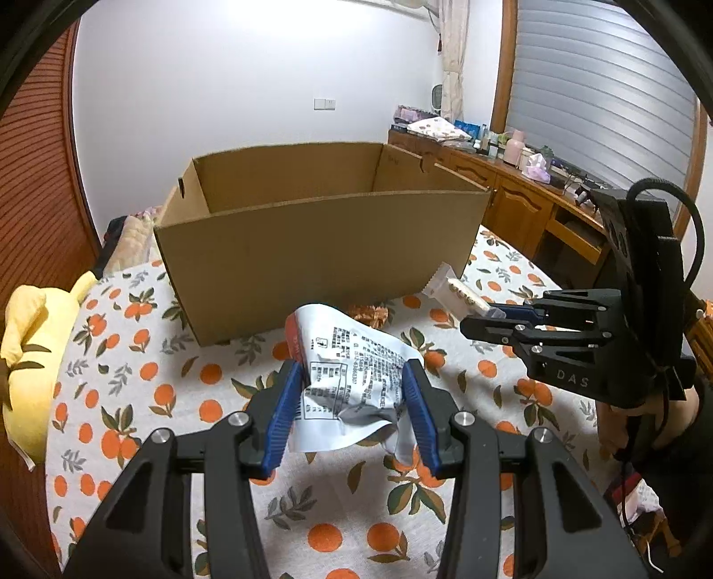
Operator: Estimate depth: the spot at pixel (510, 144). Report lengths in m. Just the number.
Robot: 1.315
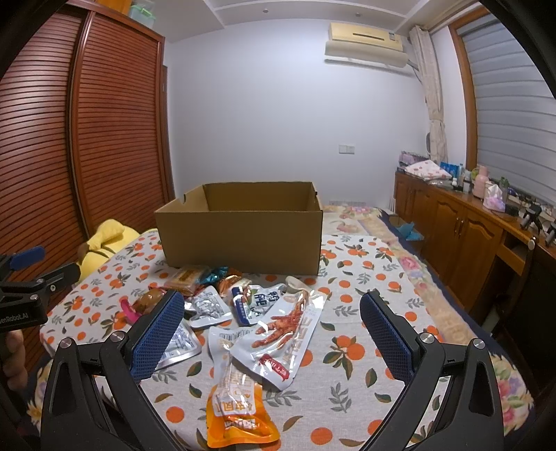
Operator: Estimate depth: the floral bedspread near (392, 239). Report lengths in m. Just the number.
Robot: 1.054
